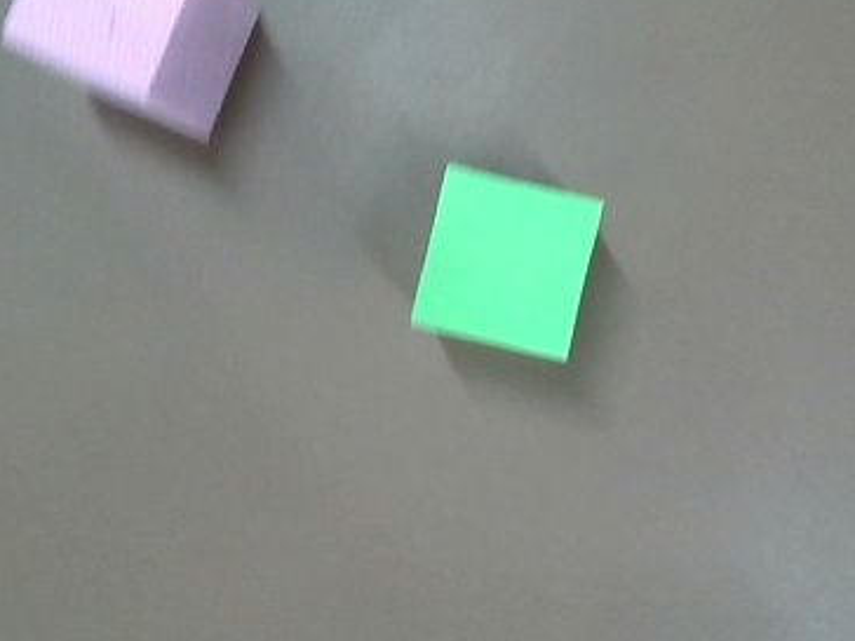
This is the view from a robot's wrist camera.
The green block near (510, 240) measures 2.3 inches across.
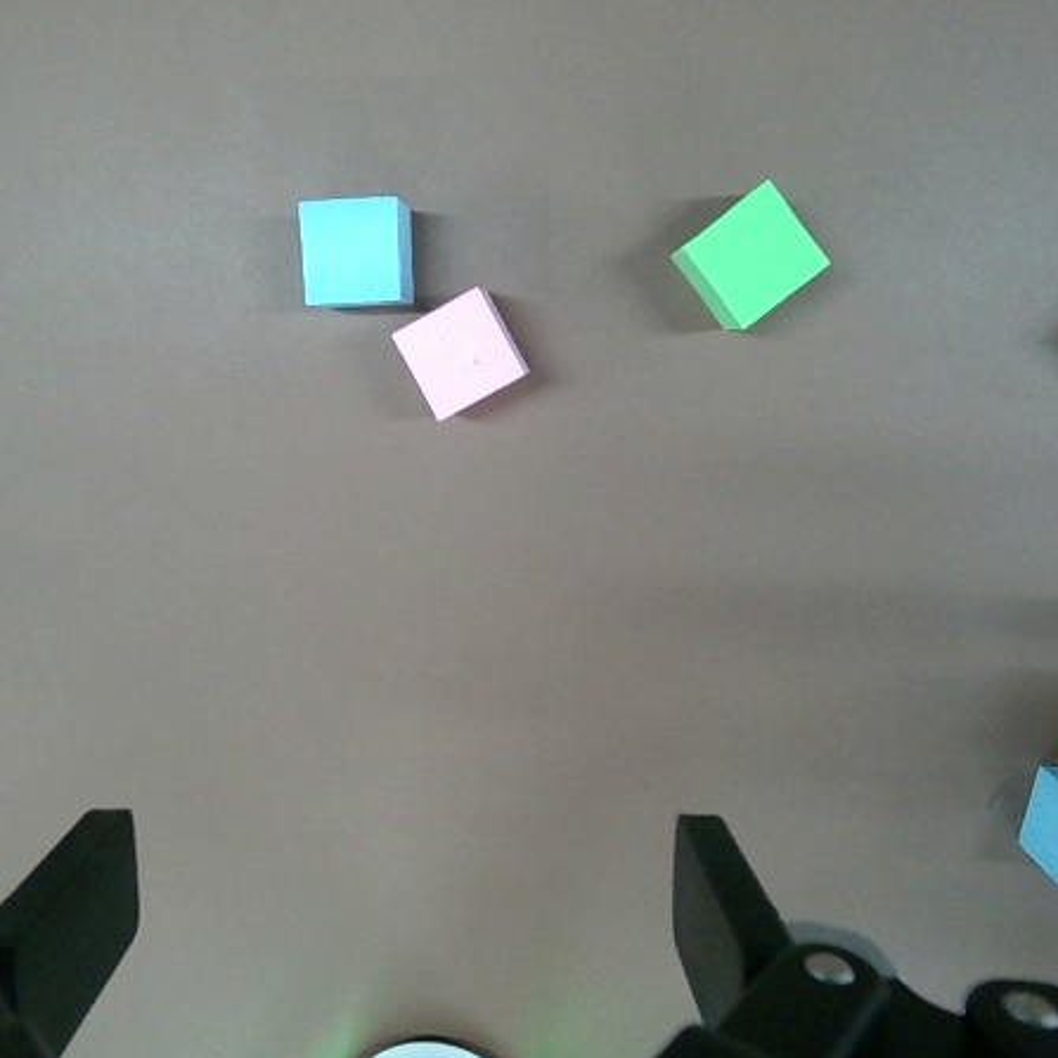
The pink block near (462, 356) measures 2.5 inches across.
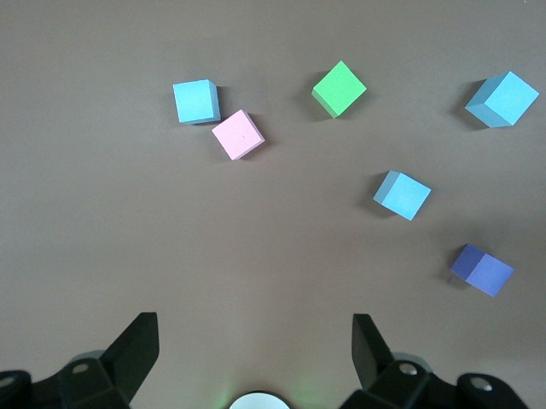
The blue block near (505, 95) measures 3.1 inches across.
